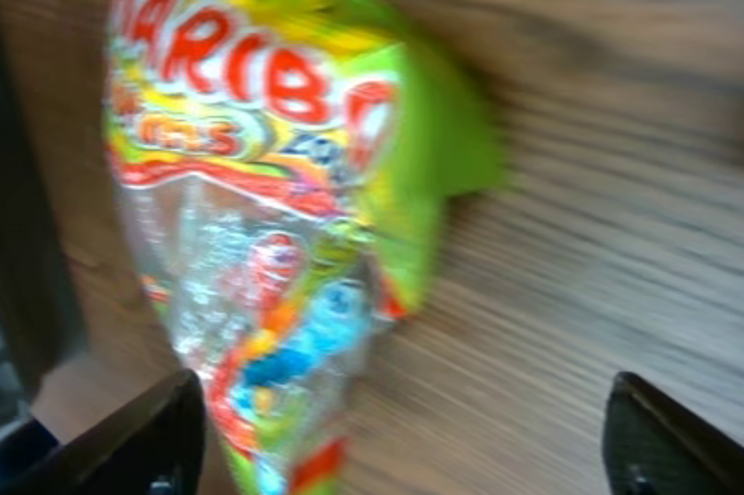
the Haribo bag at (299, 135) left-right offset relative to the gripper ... left: 23 mm
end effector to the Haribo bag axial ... 56 mm
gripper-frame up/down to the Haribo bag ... up: 25 mm
